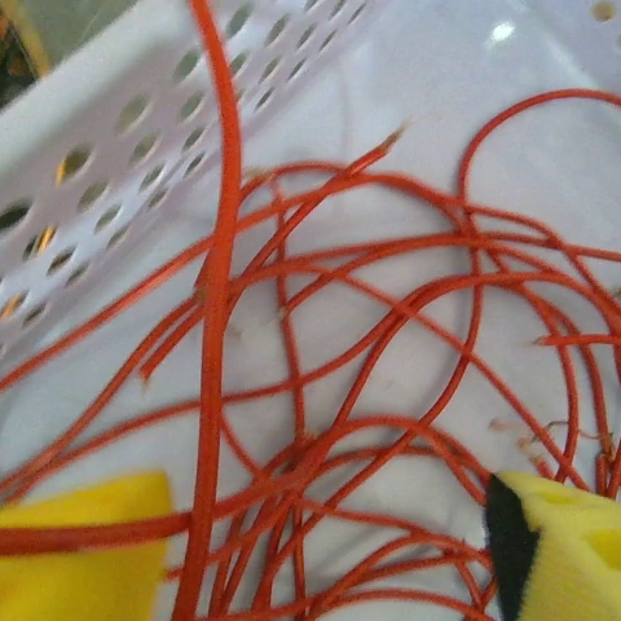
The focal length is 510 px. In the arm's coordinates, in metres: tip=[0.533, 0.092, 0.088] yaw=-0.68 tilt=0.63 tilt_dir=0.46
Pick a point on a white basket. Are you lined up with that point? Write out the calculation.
White basket: pixel (441, 65)
Spot straight below the gripper: (265, 449)
Gap right in the picture ≈ 0.066 m
Gap up in the picture ≈ 0.135 m
Picture right, in the arm's axes = (cos(yaw), sin(yaw)) = (cos(-0.68), sin(-0.68)) = (0.778, -0.629)
Picture up, in the arm's axes = (-sin(yaw), cos(yaw)) = (0.629, 0.778)
Move = gap right * picture right + gap up * picture up = 0.066 * (0.778, -0.629) + 0.135 * (0.629, 0.778) = (0.136, 0.064) m
Target = tip + move = (0.533, 0.092) + (0.136, 0.064) = (0.669, 0.156) m
Length of the move = sqrt(0.136^2 + 0.064^2) = 0.150 m
Lined up (within 0.02 m)? 0.150 >= 0.02, so no
